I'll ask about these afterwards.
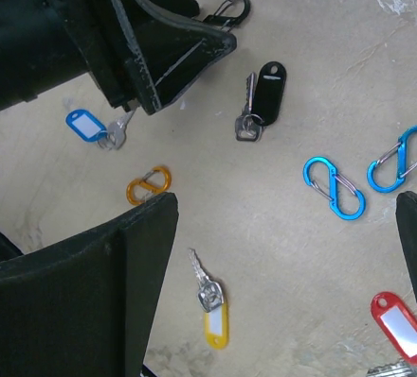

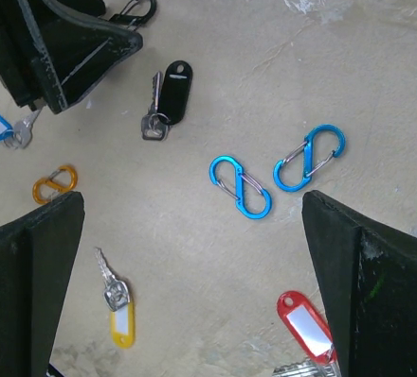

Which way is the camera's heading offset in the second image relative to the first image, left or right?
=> Right.
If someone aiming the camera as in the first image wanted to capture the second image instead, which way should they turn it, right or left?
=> Right.
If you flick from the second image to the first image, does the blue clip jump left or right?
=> Right.
